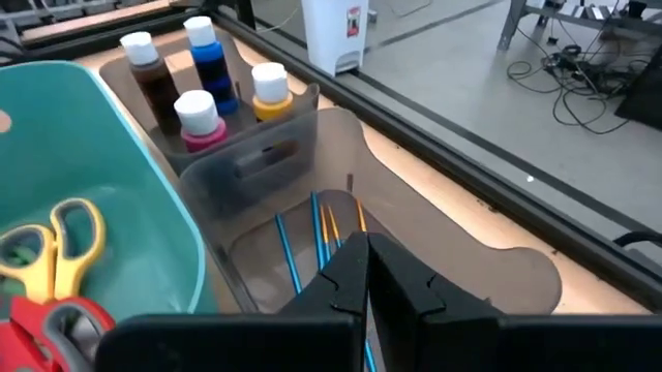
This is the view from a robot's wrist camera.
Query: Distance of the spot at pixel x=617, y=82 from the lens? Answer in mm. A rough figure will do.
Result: 1955 mm
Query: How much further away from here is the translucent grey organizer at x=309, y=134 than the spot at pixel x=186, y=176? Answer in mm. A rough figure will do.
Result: 47 mm
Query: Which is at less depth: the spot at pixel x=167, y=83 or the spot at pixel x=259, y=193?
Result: The spot at pixel x=259, y=193
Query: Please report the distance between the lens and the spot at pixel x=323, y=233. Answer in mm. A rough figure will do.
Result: 282 mm
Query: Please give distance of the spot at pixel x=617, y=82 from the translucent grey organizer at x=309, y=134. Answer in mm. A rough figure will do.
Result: 2462 mm
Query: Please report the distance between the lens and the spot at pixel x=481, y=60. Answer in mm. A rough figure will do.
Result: 2280 mm
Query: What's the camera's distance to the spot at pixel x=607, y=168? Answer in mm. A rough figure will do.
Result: 1520 mm
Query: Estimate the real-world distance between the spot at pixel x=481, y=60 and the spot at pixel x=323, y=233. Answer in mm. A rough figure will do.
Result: 2426 mm
